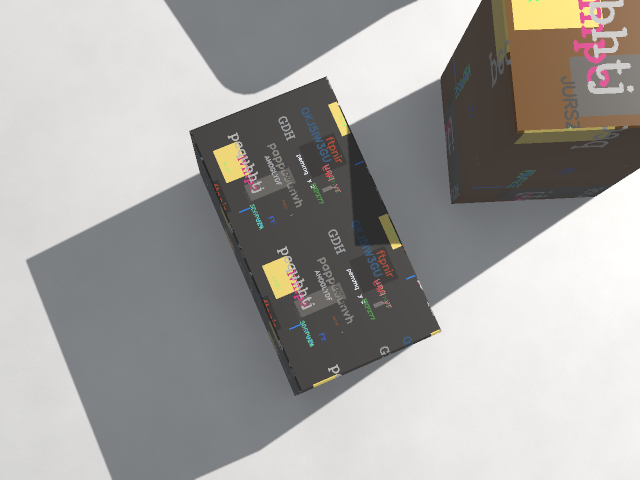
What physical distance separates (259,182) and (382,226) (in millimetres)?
56

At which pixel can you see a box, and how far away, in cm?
(312, 235), 42.7 cm

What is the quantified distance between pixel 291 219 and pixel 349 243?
27 millimetres

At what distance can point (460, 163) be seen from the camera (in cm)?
48.4

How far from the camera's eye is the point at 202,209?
505 mm

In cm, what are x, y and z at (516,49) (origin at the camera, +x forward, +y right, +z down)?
(38.8, 7.7, -7.4)

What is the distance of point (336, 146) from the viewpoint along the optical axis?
1.426ft

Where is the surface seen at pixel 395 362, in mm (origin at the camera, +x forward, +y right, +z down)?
(497, 38, 61)

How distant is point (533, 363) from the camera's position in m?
0.501

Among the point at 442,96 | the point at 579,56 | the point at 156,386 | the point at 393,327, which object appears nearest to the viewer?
the point at 579,56

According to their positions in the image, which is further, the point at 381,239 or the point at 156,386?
the point at 156,386

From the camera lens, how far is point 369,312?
0.423 metres

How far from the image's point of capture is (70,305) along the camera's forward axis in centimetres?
49.3

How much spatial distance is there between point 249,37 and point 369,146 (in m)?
0.085

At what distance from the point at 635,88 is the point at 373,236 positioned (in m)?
0.122

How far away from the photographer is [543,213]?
51.5cm

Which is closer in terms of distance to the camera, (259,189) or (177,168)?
(259,189)

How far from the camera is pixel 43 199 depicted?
0.501 metres
